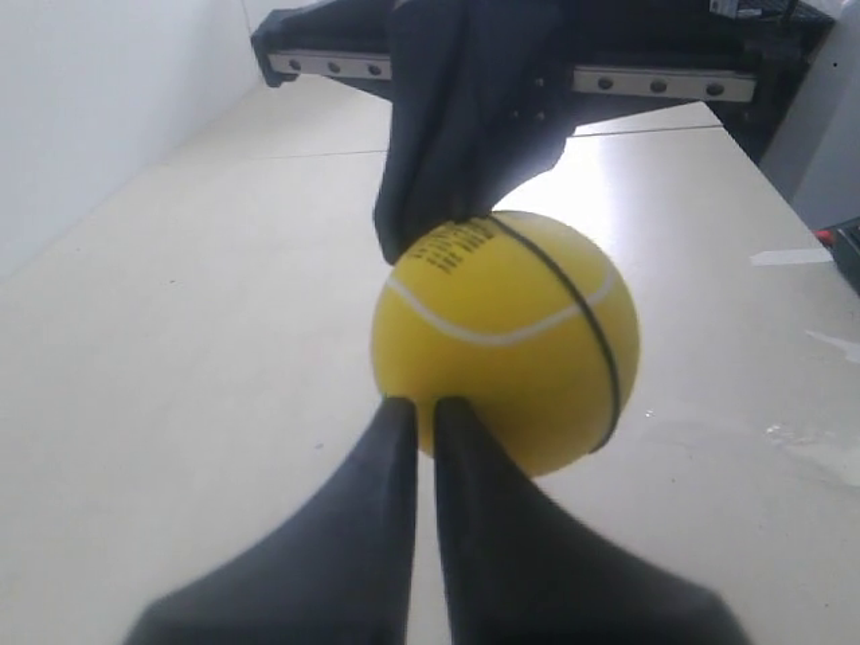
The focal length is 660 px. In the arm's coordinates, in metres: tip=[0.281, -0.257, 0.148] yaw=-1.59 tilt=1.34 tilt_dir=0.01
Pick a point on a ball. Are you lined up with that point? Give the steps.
Ball: at (505, 343)
Going straight down, the gripper lands: below the picture
Error right in the picture ≈ 0.016 m
Error up in the picture ≈ 0.020 m
Picture right, in the arm's axes = (cos(yaw), sin(yaw)) = (cos(-1.59), sin(-1.59)) = (-0.019, -1.000)
Picture up, in the arm's axes = (-sin(yaw), cos(yaw)) = (1.000, -0.019)
Move = error right · picture right + error up · picture up = 0.016 · (-0.019, -1.000) + 0.020 · (1.000, -0.019) = (0.020, -0.016) m
Goal = tip + move = (0.281, -0.257) + (0.020, -0.016) = (0.301, -0.273) m
Distance to move = √(0.020² + (-0.016)²) = 0.026 m
Lined up (within 0.02 m)? 0.026 ≥ 0.02, so no
